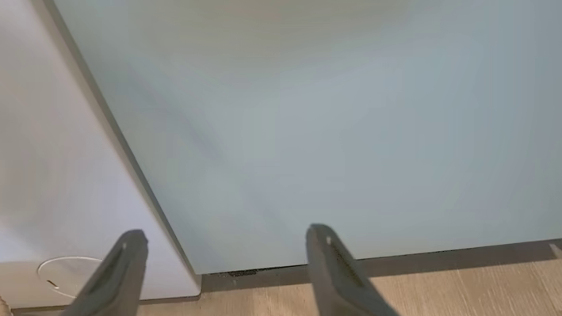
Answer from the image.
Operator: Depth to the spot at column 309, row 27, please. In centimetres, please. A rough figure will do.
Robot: 21
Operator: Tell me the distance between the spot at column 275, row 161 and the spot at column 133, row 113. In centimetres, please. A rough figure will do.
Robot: 10
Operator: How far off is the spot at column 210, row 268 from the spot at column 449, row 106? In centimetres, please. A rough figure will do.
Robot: 26
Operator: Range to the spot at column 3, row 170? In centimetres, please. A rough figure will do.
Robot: 26
